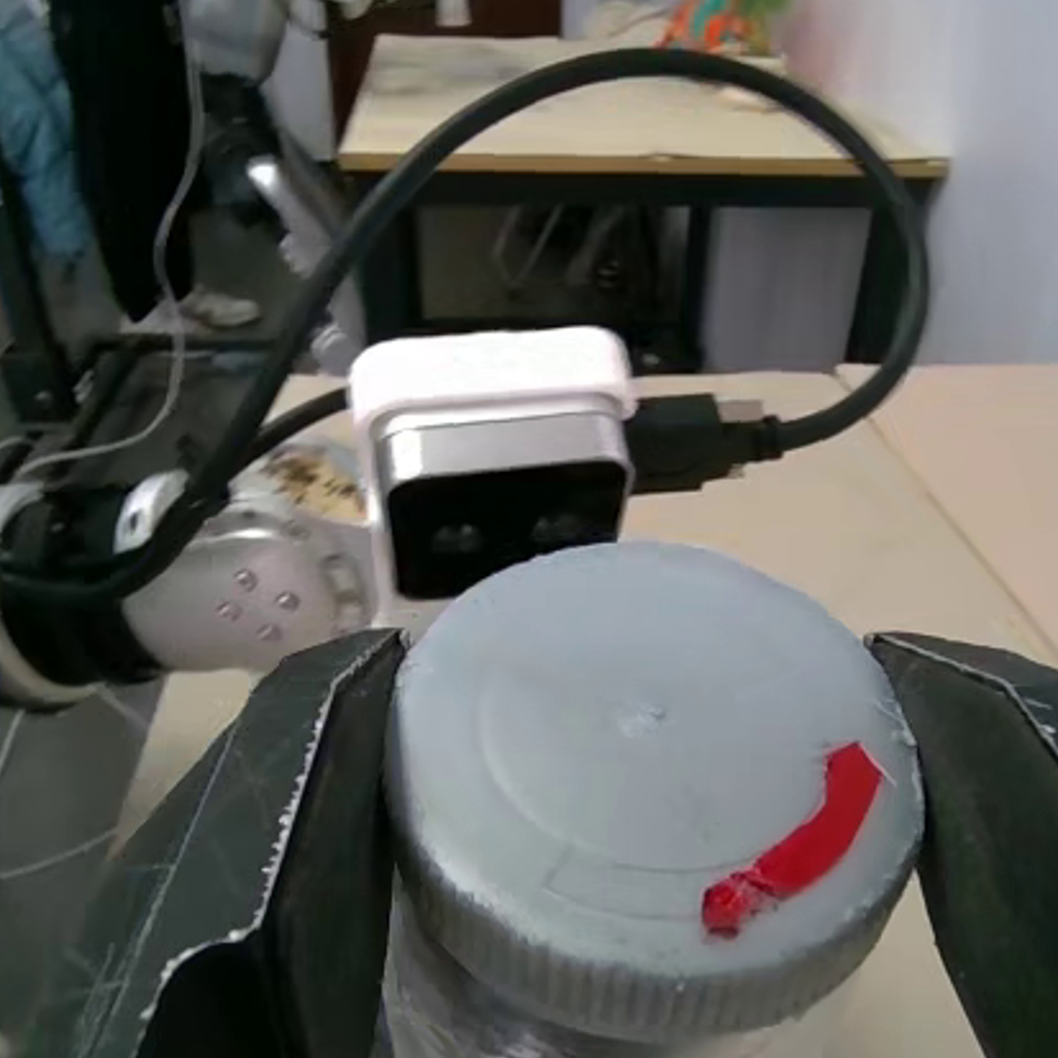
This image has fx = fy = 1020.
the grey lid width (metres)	0.043
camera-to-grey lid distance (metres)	0.082
